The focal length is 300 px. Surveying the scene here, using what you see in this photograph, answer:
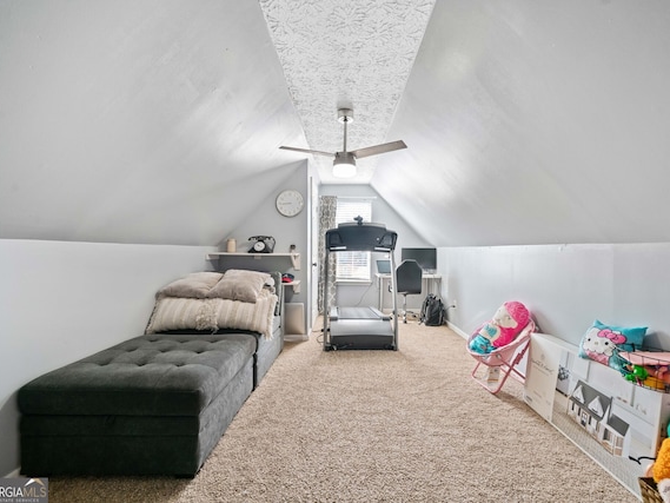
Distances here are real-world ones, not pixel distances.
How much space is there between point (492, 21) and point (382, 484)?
7.91 feet

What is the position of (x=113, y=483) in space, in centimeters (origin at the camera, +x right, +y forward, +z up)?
(-111, 158, -117)

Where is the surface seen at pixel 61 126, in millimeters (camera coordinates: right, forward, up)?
(-1190, 1387, 547)

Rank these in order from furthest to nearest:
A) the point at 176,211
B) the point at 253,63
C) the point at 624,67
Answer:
the point at 176,211, the point at 253,63, the point at 624,67

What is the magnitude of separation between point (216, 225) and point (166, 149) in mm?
1829

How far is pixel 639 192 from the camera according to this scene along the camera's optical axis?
1521 mm

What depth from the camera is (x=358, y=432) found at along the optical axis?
1.99 m

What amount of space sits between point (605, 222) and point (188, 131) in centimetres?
284

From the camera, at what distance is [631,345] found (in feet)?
5.66

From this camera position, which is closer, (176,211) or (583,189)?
(583,189)

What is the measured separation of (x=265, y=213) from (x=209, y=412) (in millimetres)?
3040

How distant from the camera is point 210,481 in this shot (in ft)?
5.26

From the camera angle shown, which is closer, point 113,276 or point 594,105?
point 594,105

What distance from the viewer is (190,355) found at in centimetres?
204

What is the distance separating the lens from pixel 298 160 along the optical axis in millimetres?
4225

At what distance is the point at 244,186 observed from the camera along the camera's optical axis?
3.59 m

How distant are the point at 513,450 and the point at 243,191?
3.45 meters

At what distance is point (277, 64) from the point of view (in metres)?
2.22

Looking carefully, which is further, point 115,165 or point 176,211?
point 176,211

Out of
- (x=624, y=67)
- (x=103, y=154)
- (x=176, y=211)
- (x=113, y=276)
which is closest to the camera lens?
(x=624, y=67)

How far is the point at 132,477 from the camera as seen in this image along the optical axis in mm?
1627

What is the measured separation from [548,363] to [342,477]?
176 cm

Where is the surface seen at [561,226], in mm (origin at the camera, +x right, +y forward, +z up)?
(1793, 2310, 197)
